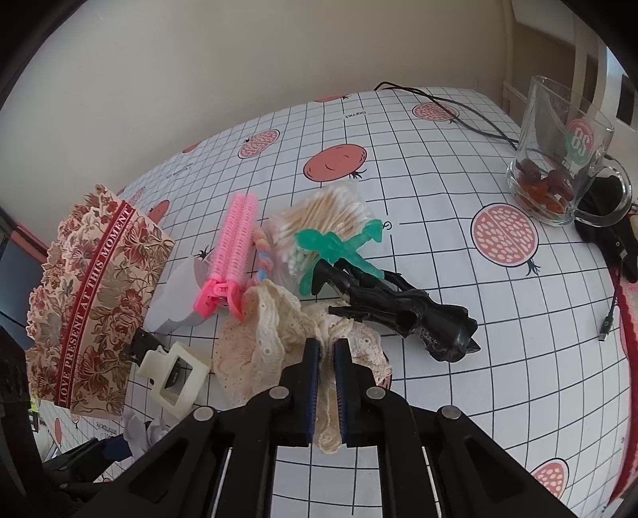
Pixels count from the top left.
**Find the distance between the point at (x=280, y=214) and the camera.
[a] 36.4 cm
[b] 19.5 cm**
[b] 19.5 cm

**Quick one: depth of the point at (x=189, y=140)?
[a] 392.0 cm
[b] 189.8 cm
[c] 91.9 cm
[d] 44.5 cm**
[d] 44.5 cm

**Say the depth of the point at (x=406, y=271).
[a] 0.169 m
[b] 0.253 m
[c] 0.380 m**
[a] 0.169 m

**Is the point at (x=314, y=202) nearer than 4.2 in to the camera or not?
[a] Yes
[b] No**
[b] No

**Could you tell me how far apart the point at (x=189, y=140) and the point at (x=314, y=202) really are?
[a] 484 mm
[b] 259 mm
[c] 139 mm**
[a] 484 mm

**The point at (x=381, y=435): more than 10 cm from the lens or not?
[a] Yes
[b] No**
[b] No

